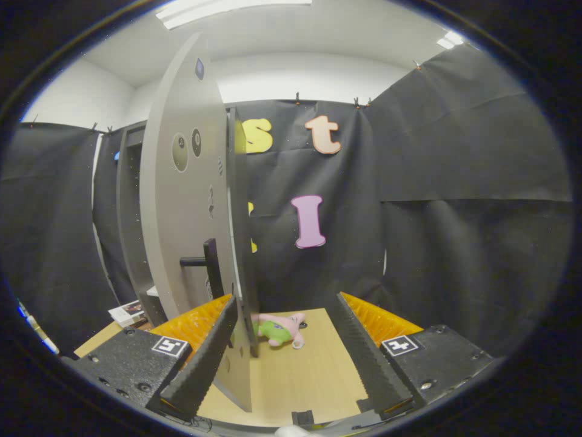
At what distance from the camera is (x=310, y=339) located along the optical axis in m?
0.660

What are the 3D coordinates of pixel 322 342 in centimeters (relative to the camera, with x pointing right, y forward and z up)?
(13.5, 63.0, -57.7)

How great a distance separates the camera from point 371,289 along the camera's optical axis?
1028mm

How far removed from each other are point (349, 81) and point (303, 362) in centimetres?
182.7

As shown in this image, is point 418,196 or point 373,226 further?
point 373,226

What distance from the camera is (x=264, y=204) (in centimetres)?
99.8

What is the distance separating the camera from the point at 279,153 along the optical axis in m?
0.996

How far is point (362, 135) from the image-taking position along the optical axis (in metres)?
0.992

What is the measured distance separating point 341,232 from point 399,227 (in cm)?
32.0

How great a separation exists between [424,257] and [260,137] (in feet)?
3.558

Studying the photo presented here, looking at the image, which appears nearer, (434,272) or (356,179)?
(434,272)

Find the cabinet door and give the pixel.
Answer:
(185, 200)

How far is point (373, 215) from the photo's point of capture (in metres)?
1.007

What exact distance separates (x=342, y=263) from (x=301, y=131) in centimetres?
86.8

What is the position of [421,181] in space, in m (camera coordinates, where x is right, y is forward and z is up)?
(0.570, 0.693, 0.186)

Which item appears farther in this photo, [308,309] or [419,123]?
[308,309]

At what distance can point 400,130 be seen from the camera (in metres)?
0.745

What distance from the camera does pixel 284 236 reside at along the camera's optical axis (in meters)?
1.014
